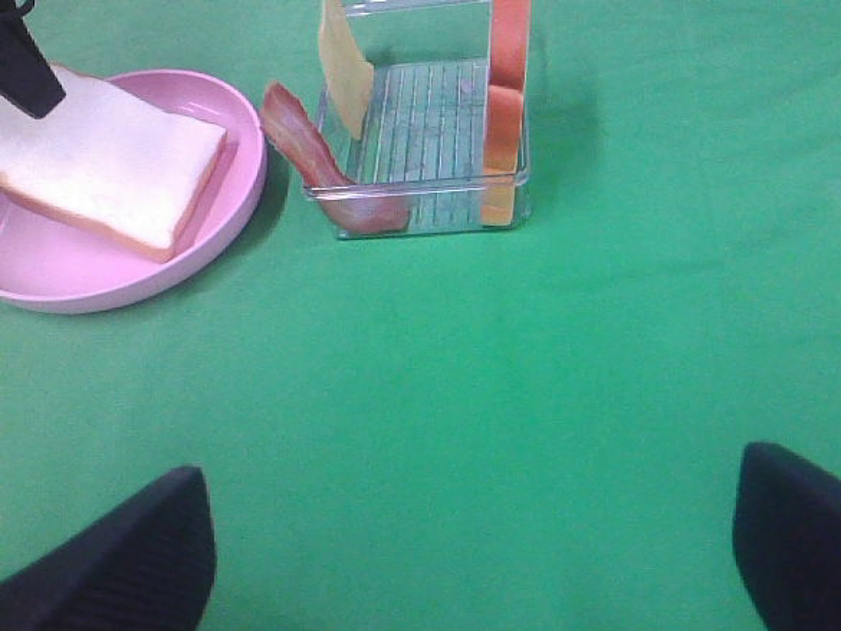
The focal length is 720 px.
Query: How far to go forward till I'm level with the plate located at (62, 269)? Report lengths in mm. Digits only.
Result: 335
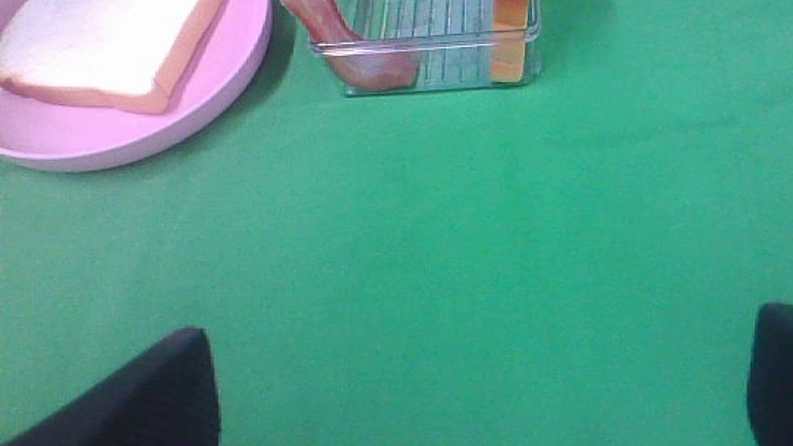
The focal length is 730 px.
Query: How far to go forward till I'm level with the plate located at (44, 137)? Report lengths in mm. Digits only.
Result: 327
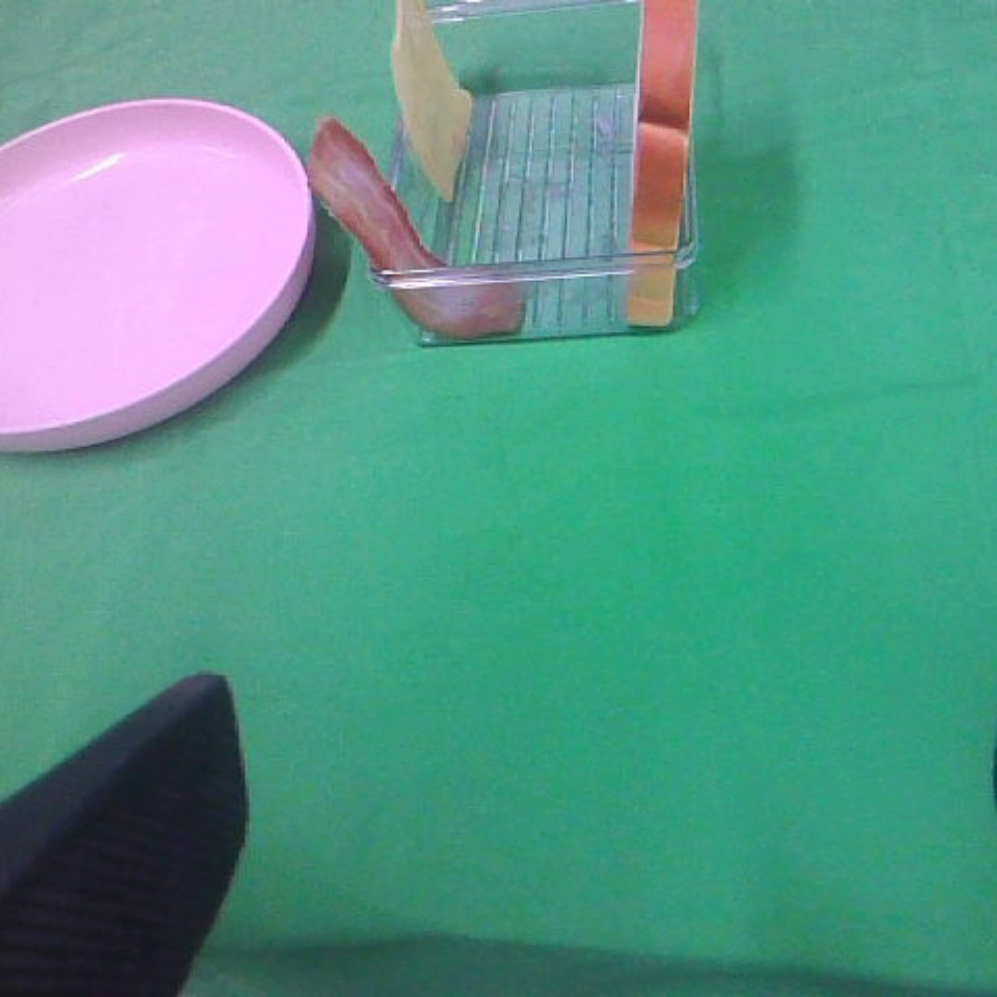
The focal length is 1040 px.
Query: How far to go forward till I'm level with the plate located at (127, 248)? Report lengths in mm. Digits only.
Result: 392
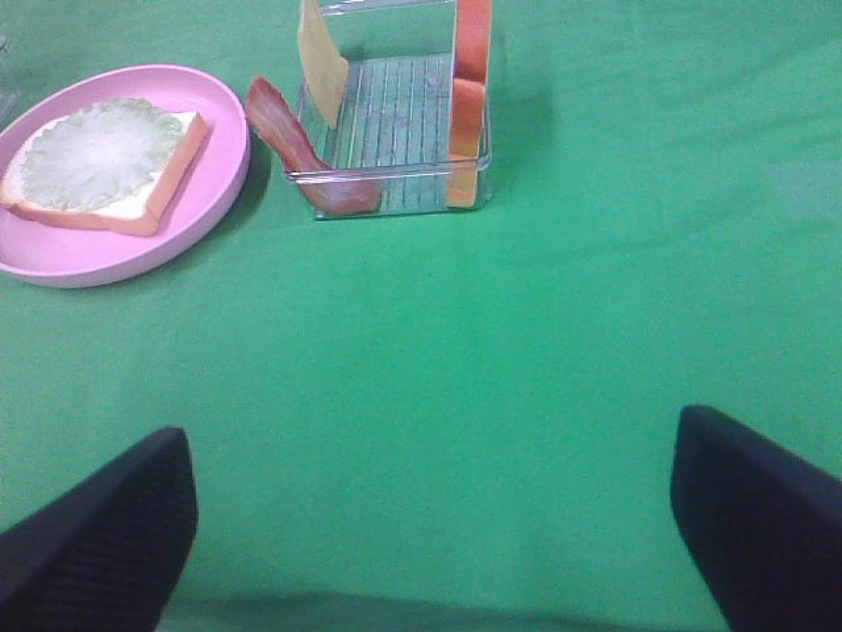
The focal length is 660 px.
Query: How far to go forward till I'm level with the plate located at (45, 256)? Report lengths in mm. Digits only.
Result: 329
